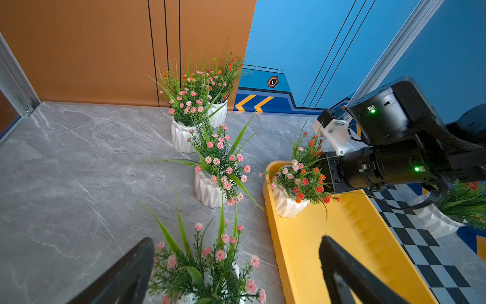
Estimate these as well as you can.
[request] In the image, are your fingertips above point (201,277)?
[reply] Yes.
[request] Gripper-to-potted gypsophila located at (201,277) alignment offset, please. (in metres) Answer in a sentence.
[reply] Pointing the fingers straight at the potted gypsophila located at (201,277) calls for a shift of 0.041 m to the left and 0.120 m down.
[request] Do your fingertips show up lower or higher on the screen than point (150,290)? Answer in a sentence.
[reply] The fingertips are higher in the picture.
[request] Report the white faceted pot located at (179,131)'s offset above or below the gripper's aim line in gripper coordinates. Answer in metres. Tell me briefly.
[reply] It's 0.065 m down.
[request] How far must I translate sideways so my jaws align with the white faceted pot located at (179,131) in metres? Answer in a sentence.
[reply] The lateral offset of the white faceted pot located at (179,131) from the gripper fingertips is 0.143 m to the left.
